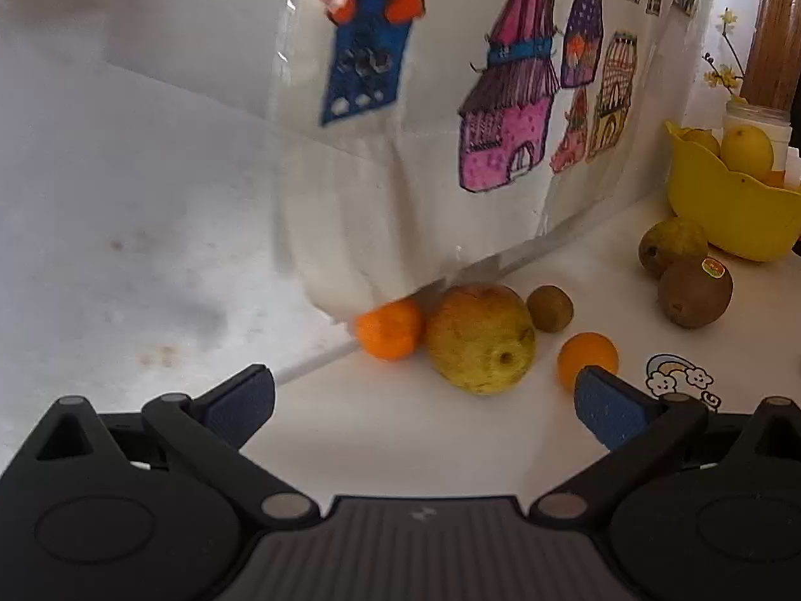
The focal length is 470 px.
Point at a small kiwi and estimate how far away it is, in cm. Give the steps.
Location: (551, 307)
Endpoints: (542, 285), (559, 331)
Apparent size = sqrt((559 - 542)^2 + (331 - 285)^2) = 49 px
Real size: about 3.0 cm
Depth = focal length * real size / apparent size = 470 * 3.0 / 49 = 28.8 cm
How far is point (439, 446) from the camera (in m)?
0.191
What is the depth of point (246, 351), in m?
0.187
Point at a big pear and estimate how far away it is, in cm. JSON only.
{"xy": [481, 339], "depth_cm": 19.6}
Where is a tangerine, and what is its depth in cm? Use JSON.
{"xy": [389, 330], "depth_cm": 21.8}
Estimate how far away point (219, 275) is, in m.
0.162
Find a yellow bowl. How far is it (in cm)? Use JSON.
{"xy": [738, 215], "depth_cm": 38.7}
